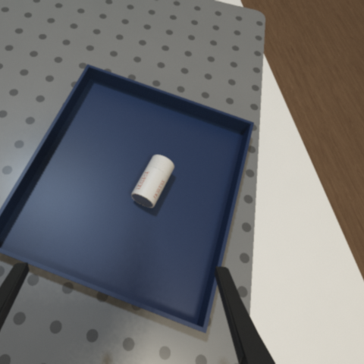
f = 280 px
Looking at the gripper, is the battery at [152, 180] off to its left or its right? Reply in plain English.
For alignment with the battery at [152, 180], the direction of travel is right.

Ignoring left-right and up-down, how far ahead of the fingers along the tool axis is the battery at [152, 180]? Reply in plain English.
Moving straight along its axis, the tool tip reaches the level of the battery at [152, 180] after 14.6 centimetres.

